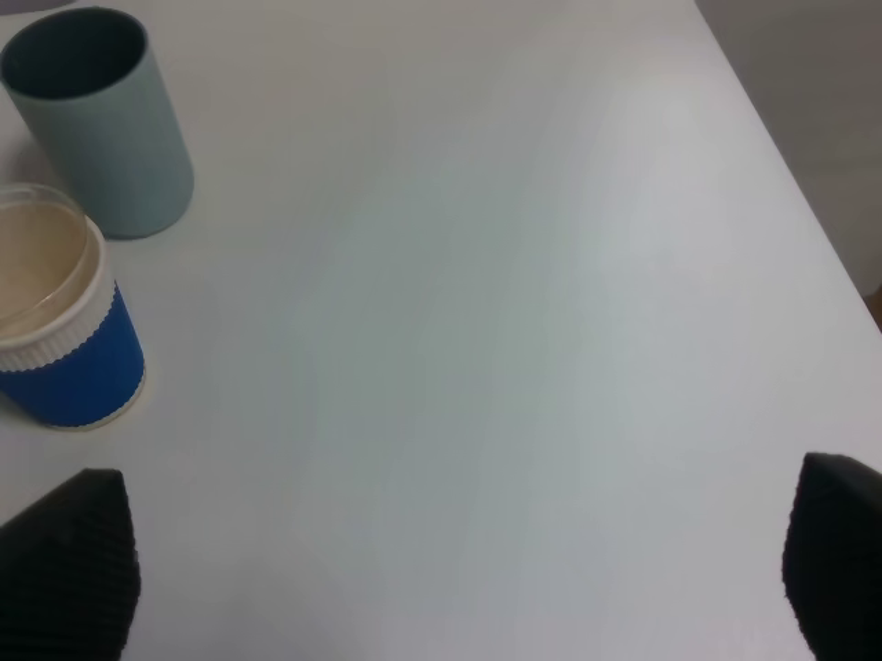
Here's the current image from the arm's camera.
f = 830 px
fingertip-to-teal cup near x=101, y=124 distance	339 millimetres
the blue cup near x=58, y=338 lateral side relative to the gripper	left
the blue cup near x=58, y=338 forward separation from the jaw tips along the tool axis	200 millimetres
